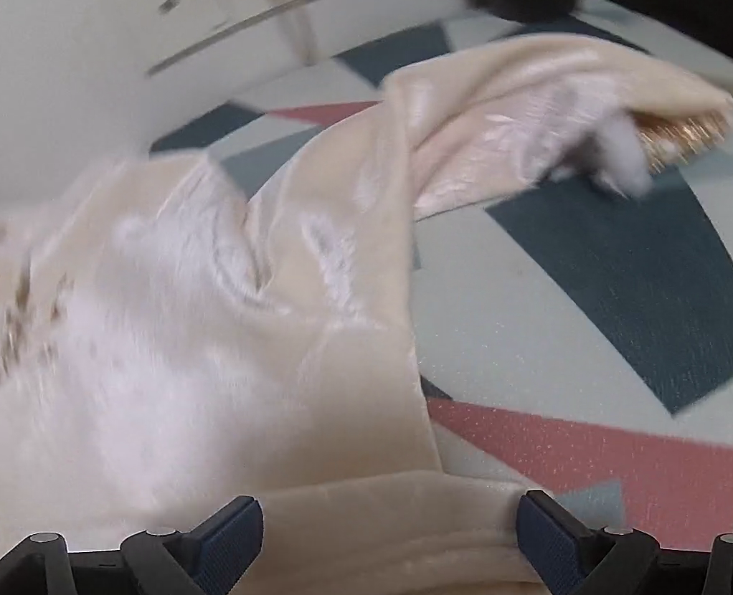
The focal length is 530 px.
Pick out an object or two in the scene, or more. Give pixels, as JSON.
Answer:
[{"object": "folded hem band", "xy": [402, 552]}]

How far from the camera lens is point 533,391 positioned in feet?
0.647

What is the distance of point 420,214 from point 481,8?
307 mm

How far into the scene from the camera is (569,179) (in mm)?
270

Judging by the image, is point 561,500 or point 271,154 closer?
point 561,500

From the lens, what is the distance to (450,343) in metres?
0.223

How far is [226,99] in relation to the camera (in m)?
0.455

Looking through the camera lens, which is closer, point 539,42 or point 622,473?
point 622,473

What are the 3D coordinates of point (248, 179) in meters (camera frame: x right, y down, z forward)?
(-0.079, -0.081, 0.353)

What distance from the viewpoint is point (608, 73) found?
23.3 centimetres

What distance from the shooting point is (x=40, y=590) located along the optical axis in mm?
68

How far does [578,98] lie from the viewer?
0.228m

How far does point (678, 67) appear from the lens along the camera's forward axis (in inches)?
12.75

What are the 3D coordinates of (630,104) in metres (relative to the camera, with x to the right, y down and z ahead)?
(0.123, -0.096, 0.223)

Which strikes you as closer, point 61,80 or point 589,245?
point 589,245

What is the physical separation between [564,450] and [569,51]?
196 mm

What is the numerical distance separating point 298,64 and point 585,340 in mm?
372

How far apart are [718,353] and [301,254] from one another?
0.185 m
